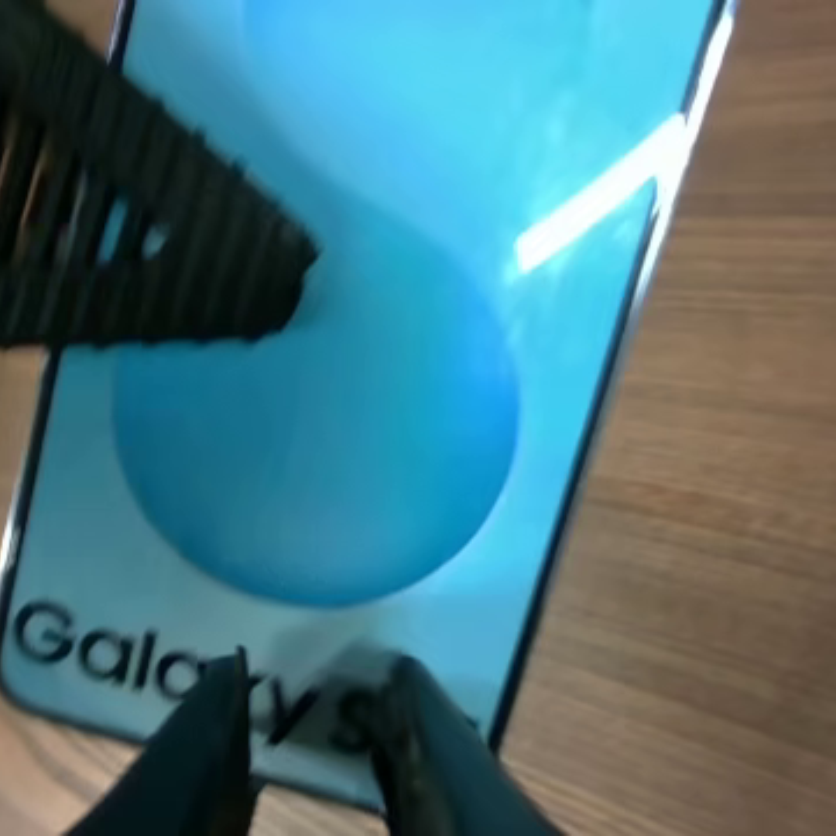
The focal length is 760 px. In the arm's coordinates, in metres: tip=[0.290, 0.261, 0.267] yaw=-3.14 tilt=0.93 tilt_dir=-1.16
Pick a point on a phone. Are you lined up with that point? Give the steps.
Phone: pixel (298, 491)
Spot straight below the gripper: (318, 692)
Gap right in the image ~ 0.002 m
Gap up in the image ~ 0.024 m
Image right, in the arm's axes = (cos(yaw), sin(yaw)) = (cos(-3.14), sin(-3.14)) = (-1.000, -0.002)
Image up, in the arm's axes = (-sin(yaw), cos(yaw)) = (0.002, -1.000)
Move = gap right * image right + gap up * image up = 0.002 * (-1.000, -0.002) + 0.024 * (0.002, -1.000) = (-0.002, -0.024) m
Goal = tip + move = (0.290, 0.261) + (-0.002, -0.024) = (0.288, 0.237) m
Distance to move = sqrt((-0.002)**2 + (-0.024)**2) = 0.024 m
Lined up (within 0.02 m)? 0.024 >= 0.02, so no
